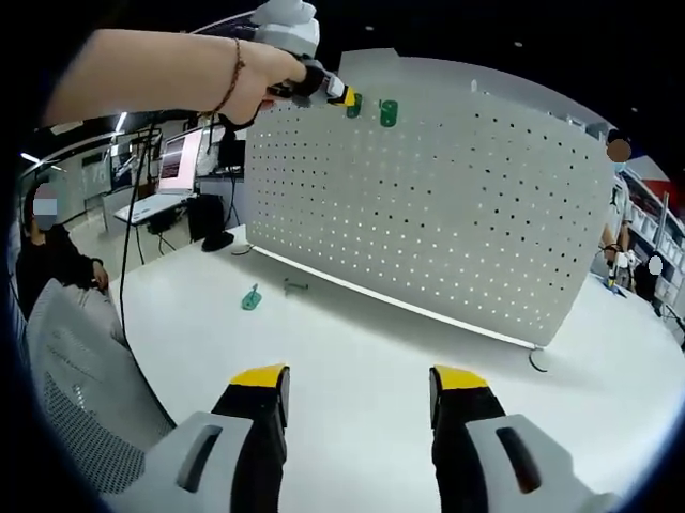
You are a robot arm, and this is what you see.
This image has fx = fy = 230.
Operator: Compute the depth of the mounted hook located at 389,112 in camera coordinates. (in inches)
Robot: The mounted hook located at 389,112 sits 11.1 inches from the camera.
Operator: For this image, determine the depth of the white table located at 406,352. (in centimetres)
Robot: The white table located at 406,352 lies at roughly 29.9 centimetres from the camera.
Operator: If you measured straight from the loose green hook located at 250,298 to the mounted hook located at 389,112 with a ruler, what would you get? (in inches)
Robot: Between the loose green hook located at 250,298 and the mounted hook located at 389,112, the distance is 14.6 inches.
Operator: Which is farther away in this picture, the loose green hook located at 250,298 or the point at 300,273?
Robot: Of the loose green hook located at 250,298 and the point at 300,273, the more remote from the camera is the point at 300,273.
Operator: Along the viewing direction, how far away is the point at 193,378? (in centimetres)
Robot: From where the picture was taken, the point at 193,378 is about 19.9 centimetres away.
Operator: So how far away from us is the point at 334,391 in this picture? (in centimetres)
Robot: Looking through the camera, the point at 334,391 is about 23.1 centimetres away.
